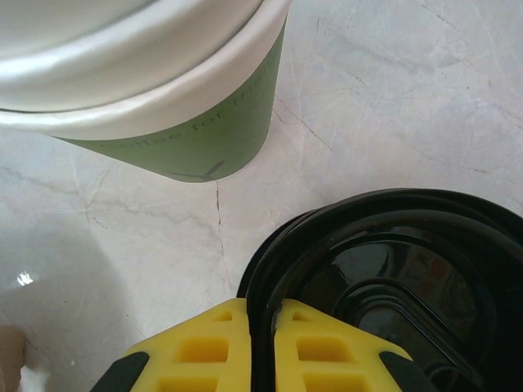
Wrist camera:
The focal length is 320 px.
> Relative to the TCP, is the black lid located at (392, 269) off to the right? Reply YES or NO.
YES
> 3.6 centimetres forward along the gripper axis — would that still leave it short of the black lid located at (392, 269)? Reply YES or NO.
NO
